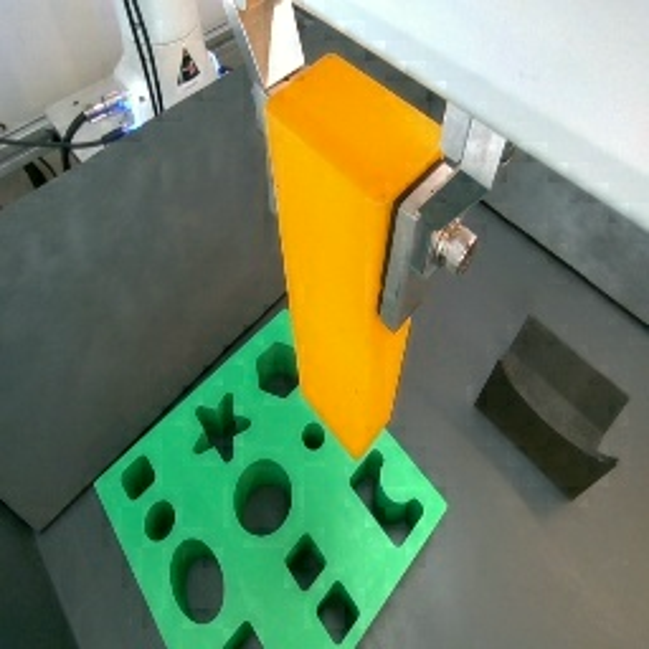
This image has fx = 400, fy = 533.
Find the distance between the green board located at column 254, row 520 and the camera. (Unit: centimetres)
The camera is 39.8 centimetres from the green board located at column 254, row 520.

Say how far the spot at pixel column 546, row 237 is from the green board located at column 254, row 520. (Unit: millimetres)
About 501 millimetres apart.

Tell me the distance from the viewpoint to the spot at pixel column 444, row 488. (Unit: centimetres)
41.9 centimetres or so.

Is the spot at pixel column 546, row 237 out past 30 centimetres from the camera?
Yes

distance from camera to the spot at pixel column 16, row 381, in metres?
It's roughly 0.370 metres from the lens.

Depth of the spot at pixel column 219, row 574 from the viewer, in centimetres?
Depth: 37.5 centimetres.

